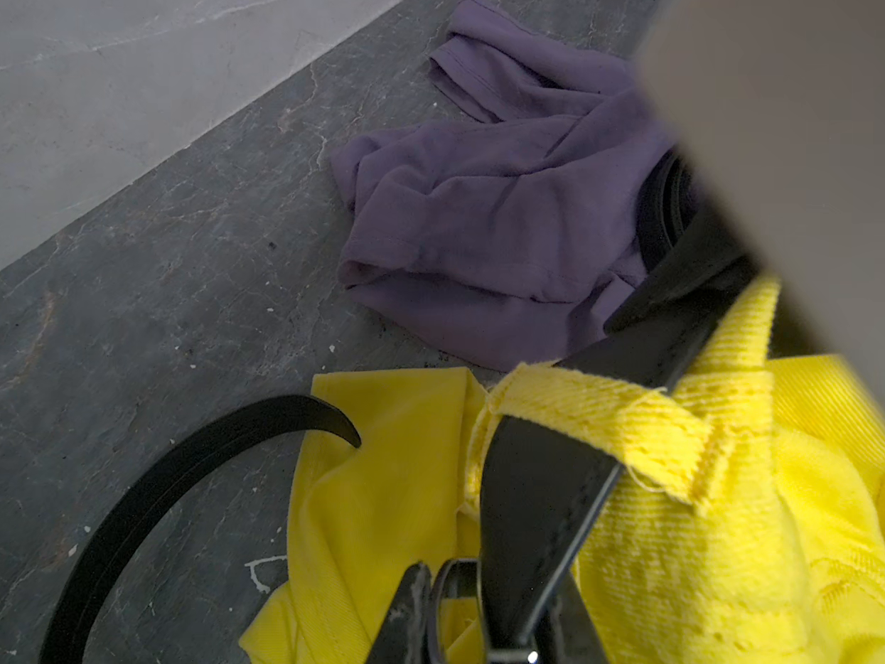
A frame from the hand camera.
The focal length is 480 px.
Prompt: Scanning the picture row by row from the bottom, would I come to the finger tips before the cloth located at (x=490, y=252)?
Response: yes

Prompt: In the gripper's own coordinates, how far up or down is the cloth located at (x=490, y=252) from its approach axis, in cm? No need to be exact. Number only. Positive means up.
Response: -4

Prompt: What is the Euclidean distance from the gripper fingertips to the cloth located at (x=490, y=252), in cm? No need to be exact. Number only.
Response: 32

